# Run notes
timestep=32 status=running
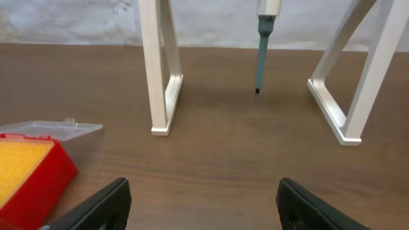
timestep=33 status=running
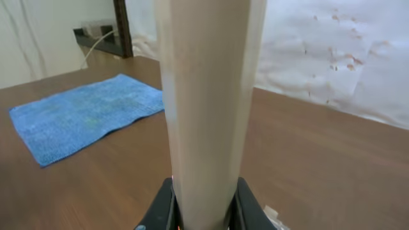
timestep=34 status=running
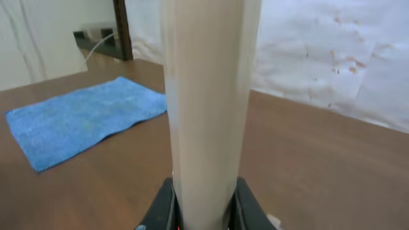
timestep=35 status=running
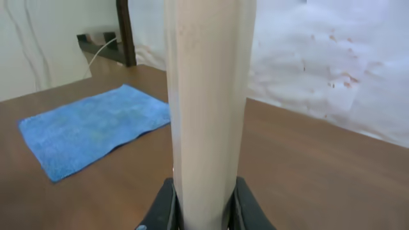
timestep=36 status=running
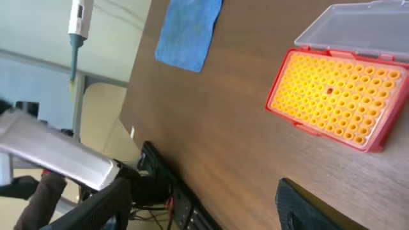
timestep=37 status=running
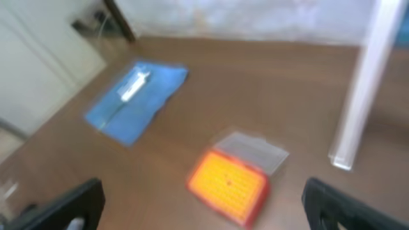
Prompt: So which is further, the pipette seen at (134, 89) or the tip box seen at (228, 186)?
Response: The pipette.

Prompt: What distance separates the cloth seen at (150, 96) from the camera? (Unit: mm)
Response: 681 millimetres.

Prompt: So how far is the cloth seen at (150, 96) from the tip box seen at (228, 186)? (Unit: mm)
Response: 434 millimetres.

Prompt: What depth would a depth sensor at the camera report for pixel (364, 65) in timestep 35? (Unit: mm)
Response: 400 millimetres.

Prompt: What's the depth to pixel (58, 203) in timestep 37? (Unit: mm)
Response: 72 millimetres.

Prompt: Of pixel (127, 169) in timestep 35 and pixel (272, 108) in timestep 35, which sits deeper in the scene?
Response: Pixel (272, 108) in timestep 35.

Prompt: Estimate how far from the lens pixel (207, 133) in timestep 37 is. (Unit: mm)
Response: 507 millimetres.

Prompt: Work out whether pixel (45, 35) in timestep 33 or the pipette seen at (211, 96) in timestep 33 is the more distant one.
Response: Pixel (45, 35) in timestep 33.

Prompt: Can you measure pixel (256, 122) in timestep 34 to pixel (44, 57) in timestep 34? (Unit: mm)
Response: 1544 millimetres.

